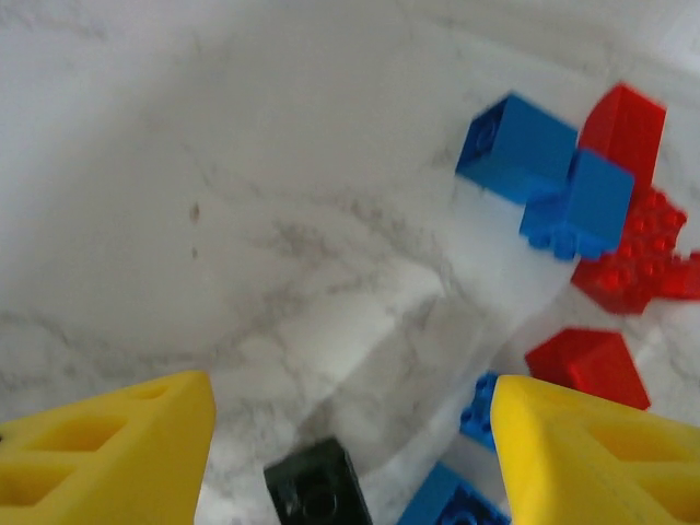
[request] Gust hitting the blue lego seen at (518,148) on its outward-facing side: would it move right or left in the photo?
[reply] Left.
[request] Plotting raw top-origin pixel (x, y) centers on a standard y-up chart, which point sits nearer the chart's top, the blue lego seen at (518,148) or the square blue brick seen at (445,500)?
[reply] The square blue brick.
[request] Would light from a torch held at the red lego seen at (623,128) have to travel right or left across the picture to reach the square blue brick seen at (445,500)?
[reply] Left.
[request] A curtain drawn sideways across the camera's view hides the red lego seen at (623,128) sooner than the square blue brick seen at (445,500). Was it drawn from the right or left?
[reply] Right.
